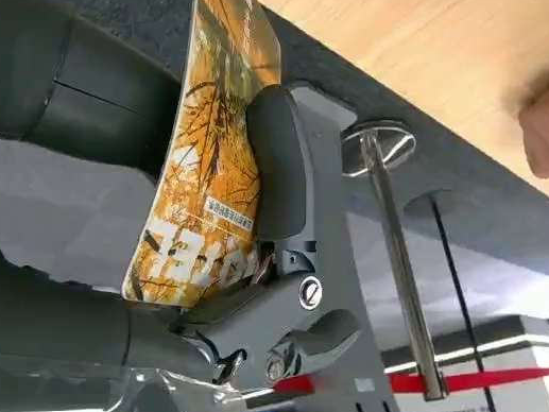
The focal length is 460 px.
Q: For this photo, is point (522,327) or point (137,216) closer to the camera?
A: Point (137,216).
Q: Compute the depth of point (316,406) in camera coordinates.
A: 1.06 m.
Q: Which is farther from the spot the photo was taken from, point (445,17) or point (517,350)?
A: Point (517,350).
Q: From the camera's viewpoint, is point (534,59) closer in than point (407,137)?
A: Yes.
Q: I'm wondering how far point (522,327) is from point (534,59).
A: 5.61 m.
Q: How far is point (517,350) away from point (316,406)?
A: 4.93 m.
Q: dist point (445,17) to point (137,216)?
A: 2.02 m.
